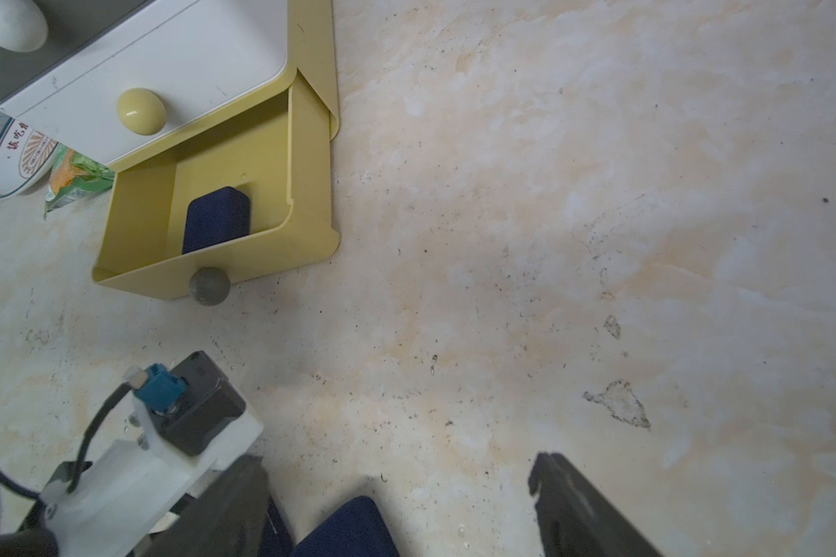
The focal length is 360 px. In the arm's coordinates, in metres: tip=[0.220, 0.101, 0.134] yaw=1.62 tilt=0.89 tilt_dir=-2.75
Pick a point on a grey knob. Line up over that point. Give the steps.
Grey knob: pixel (208, 283)
Going straight down, the gripper lands at: (488, 427)
Gap right in the image ~ -0.192 m
Gap up in the image ~ 0.087 m
Image right, in the arm's axes = (cos(yaw), sin(yaw)) = (cos(1.62), sin(1.62)) = (-0.049, 0.999)
Image up, in the arm's axes = (-sin(yaw), cos(yaw)) = (-0.999, -0.049)
Move = gap right * image right + gap up * image up = -0.192 * (-0.049, 0.999) + 0.087 * (-0.999, -0.049) = (-0.078, -0.196) m
Goal = tip + move = (0.220, 0.101) + (-0.078, -0.196) = (0.142, -0.095) m
Distance to move = sqrt((-0.078)**2 + (-0.196)**2) = 0.211 m
Lined up to begin with (within 0.02 m)? 0.211 >= 0.02, so no
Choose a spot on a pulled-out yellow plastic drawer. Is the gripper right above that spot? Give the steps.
Pulled-out yellow plastic drawer: pixel (262, 152)
Going straight down, the gripper lands at: (488, 427)
Gap right in the image ~ -0.192 m
Gap up in the image ~ 0.215 m
Image right, in the arm's axes = (cos(yaw), sin(yaw)) = (cos(1.62), sin(1.62)) = (-0.049, 0.999)
Image up, in the arm's axes = (-sin(yaw), cos(yaw)) = (-0.999, -0.049)
Move = gap right * image right + gap up * image up = -0.192 * (-0.049, 0.999) + 0.215 * (-0.999, -0.049) = (-0.205, -0.202) m
Goal = tip + move = (0.220, 0.101) + (-0.205, -0.202) = (0.015, -0.101) m
Distance to move = sqrt((-0.205)**2 + (-0.202)**2) = 0.288 m
Lined up (within 0.02 m)? 0.288 >= 0.02, so no
